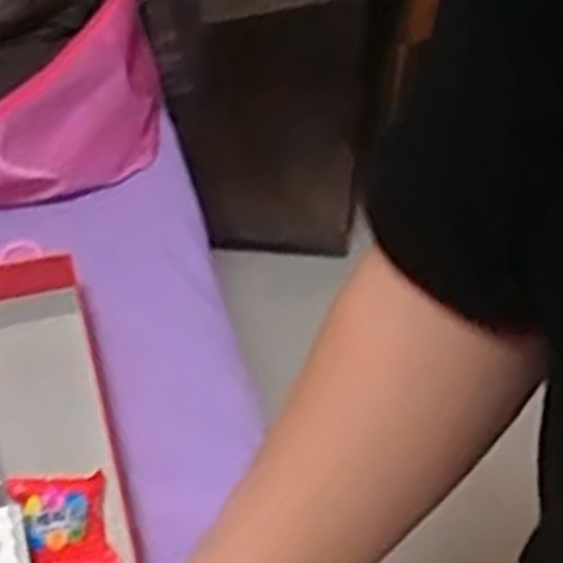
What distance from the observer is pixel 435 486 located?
0.441 m

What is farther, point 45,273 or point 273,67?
point 273,67

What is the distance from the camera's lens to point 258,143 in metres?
1.373

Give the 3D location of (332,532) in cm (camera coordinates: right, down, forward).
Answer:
(2.0, 9.8, 43.0)

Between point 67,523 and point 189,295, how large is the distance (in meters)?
0.218

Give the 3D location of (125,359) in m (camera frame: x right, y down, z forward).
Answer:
(-0.112, 0.056, 0.798)

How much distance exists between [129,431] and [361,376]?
37.8 centimetres

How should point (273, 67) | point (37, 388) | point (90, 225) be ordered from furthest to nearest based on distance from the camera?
point (273, 67) > point (90, 225) > point (37, 388)

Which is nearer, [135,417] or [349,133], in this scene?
[135,417]

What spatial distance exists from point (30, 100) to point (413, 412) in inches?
18.38

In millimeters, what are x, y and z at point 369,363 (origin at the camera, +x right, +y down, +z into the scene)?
(33, 31, 428)

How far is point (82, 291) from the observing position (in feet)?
2.649

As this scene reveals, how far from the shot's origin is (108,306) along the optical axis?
81.3 cm

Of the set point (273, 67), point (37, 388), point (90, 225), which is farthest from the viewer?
point (273, 67)

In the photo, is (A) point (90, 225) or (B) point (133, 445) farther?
(A) point (90, 225)

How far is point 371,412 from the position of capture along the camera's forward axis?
427 mm

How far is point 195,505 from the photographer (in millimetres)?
763

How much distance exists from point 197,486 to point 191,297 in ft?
0.480

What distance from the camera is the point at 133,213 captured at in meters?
0.871

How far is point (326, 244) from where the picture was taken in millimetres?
1476

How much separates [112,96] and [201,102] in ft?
1.610

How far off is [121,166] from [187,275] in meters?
0.109

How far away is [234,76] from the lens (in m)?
1.324
